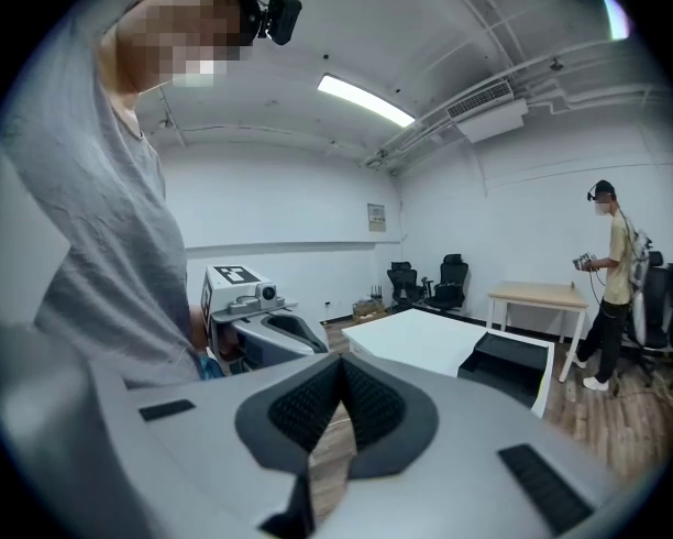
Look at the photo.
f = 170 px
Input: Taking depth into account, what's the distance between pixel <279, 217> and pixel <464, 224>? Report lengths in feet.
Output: 9.6 ft
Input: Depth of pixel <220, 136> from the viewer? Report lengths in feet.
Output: 5.8 ft
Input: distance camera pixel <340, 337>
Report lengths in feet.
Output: 7.8 ft
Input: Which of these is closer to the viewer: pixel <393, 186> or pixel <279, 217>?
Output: pixel <279, 217>
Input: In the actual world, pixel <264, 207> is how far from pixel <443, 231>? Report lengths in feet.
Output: 9.8 ft
